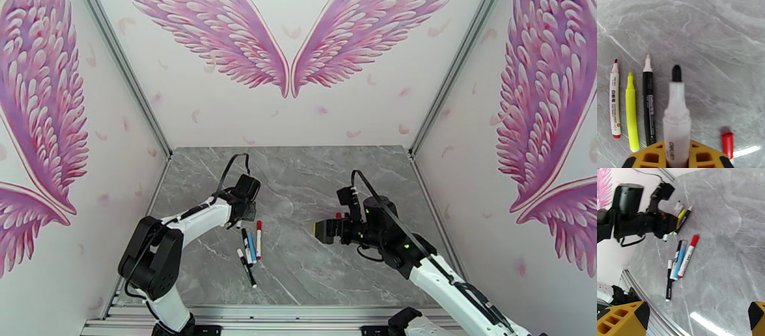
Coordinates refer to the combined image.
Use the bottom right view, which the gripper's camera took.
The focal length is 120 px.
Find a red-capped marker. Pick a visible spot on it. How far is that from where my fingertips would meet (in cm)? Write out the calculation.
Where the fingertips would meet: at (700, 310), depth ≈ 9.0 cm
Red-capped marker: at (688, 254), depth ≈ 37.2 cm
Forward = object depth − fingertip depth = 37.2 − 9.0 = 28.2 cm
Right of the fingertips ≈ -3.3 cm
Down from the fingertips ≈ -3.8 cm
Distance = √(forward² + right² + down²) = √(28.2² + (-3.3)² + (-3.8)²) = 28.6 cm
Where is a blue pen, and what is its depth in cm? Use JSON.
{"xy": [680, 259], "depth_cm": 38.7}
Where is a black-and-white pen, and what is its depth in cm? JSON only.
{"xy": [669, 283], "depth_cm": 37.6}
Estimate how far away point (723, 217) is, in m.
0.363
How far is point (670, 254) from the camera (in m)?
0.438
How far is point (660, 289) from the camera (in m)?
0.407
